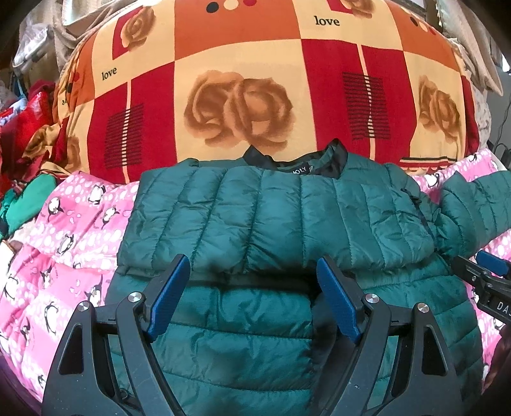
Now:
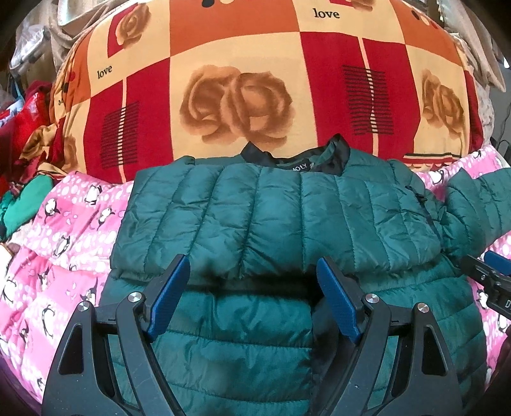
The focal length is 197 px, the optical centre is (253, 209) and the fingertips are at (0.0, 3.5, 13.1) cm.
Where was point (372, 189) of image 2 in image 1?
[368, 191]
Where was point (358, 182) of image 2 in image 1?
[355, 185]
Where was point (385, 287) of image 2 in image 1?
[380, 283]
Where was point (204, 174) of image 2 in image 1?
[209, 176]
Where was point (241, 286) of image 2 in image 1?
[246, 281]
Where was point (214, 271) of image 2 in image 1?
[220, 267]
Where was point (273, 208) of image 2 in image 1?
[276, 209]
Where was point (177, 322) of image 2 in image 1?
[184, 315]
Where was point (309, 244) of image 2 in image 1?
[309, 242]
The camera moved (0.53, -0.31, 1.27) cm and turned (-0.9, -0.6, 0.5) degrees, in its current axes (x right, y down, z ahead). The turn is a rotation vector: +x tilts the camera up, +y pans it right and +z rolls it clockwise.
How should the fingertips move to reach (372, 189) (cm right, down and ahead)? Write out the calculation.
In image 1: (368, 191)
Lens distortion: too large to triangulate
Estimated depth ≈ 22.7 cm
Right of the camera ≈ 15.8 cm
Down from the camera ≈ -2.7 cm
From the fingertips = (right, down, depth) - fingertips = (15.8, -2.7, 22.7) - (0.0, 3.5, 13.1) = (15.8, -6.2, 9.6) cm
Is that point where the fingertips would close? no
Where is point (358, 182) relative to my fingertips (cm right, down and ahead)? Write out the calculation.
In image 1: (355, 185)
Lens distortion: too large to triangulate
Estimated depth ≈ 23.2 cm
Right of the camera ≈ 13.8 cm
Down from the camera ≈ -3.6 cm
From the fingertips = (right, down, depth) - fingertips = (13.8, -3.6, 23.2) - (0.0, 3.5, 13.1) = (13.8, -7.1, 10.1) cm
Is that point where the fingertips would close? no
